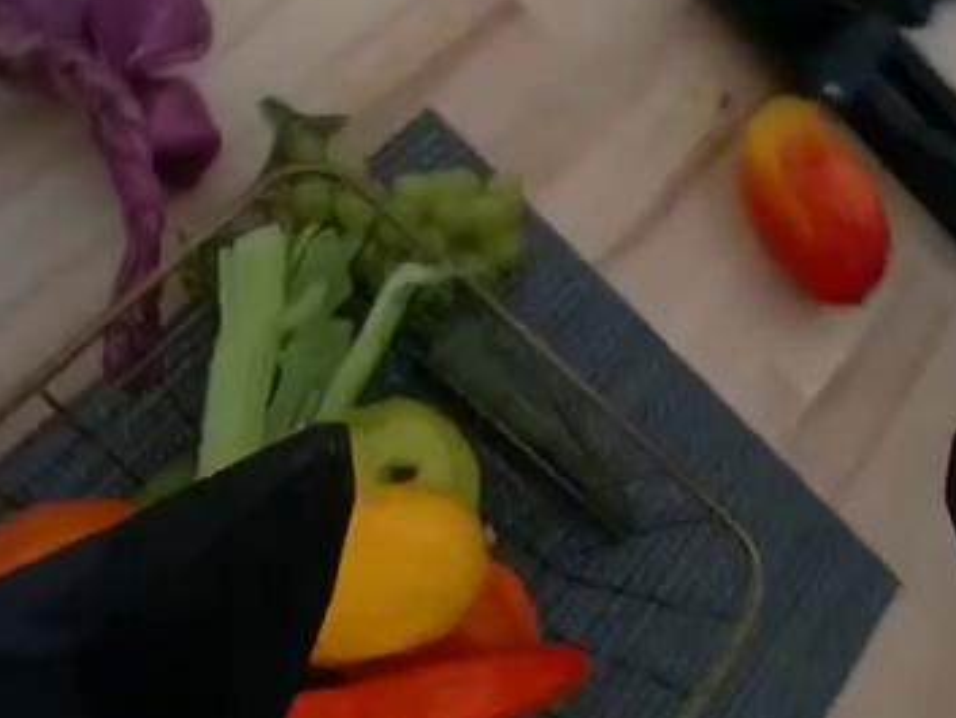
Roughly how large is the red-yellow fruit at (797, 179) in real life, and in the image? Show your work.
True size ≈ 11.8 cm
Edges: (753, 113), (872, 291)
Size in pixels = sqrt((872 - 753)^2 + (291 - 113)^2) = 214 px
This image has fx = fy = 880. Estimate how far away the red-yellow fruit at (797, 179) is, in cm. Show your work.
Distance from the camera = focal length * true size / size in pixels = 880 * 11.8 / 214 = 48.5 cm
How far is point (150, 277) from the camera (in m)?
0.319
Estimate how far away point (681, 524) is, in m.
0.439
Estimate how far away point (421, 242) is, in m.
0.374
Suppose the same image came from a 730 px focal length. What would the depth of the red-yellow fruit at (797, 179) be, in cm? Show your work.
Distance from the camera = focal length * true size / size in pixels = 730 * 11.8 / 214 = 40.3 cm
